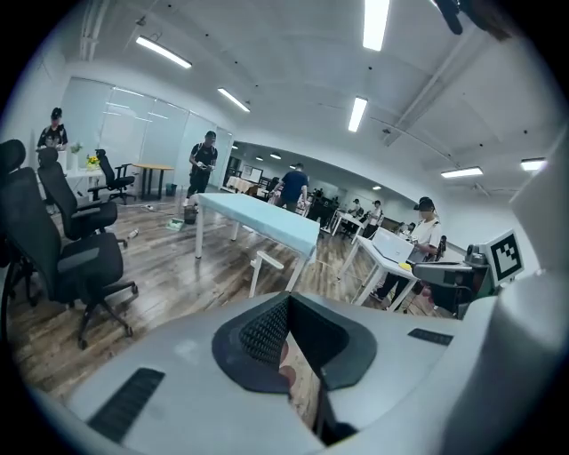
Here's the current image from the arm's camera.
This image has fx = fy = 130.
lens-to-point at <188, 239> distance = 161 centimetres
pixel of the pale blue counter = <259, 220>
the point at <350, 294>/the point at <212, 291> closer to camera = the point at <212, 291>
